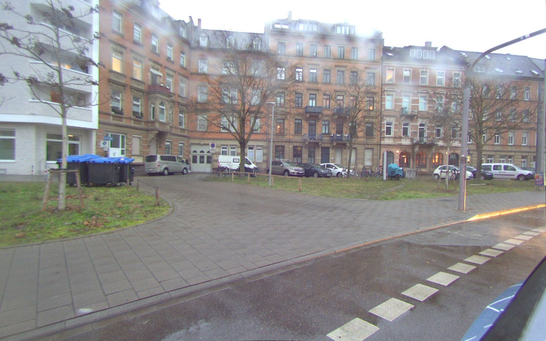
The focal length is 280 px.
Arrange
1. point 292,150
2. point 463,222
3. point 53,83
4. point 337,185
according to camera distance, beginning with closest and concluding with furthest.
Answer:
point 53,83
point 463,222
point 337,185
point 292,150

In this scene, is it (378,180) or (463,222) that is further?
(378,180)

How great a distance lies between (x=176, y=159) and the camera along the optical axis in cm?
2866

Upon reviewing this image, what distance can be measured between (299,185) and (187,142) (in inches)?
961

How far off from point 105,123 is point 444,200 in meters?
26.4

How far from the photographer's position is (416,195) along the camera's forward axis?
1316 centimetres

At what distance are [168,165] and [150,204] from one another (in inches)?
779

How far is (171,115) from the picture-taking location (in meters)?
33.9

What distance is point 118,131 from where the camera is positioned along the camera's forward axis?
2673 cm

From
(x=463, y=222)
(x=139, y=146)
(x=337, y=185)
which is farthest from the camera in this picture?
(x=139, y=146)

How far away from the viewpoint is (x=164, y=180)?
19550 millimetres

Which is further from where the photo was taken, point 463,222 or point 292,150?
point 292,150

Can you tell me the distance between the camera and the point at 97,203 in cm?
858

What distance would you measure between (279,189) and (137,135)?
68.2 ft

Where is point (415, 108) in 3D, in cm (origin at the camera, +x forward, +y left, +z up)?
(4025, -2080, 800)

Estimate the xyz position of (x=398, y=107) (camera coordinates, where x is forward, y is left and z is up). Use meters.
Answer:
(40.11, -18.35, 8.17)

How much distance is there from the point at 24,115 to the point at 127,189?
14.9m

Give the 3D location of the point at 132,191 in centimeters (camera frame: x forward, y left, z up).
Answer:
(1216, 588, -101)

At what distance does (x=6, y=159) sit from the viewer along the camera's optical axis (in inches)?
844

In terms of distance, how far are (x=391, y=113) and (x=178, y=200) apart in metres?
37.2

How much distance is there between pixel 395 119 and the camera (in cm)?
4007

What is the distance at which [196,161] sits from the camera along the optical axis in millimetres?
37312

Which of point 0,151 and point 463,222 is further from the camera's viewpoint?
point 0,151
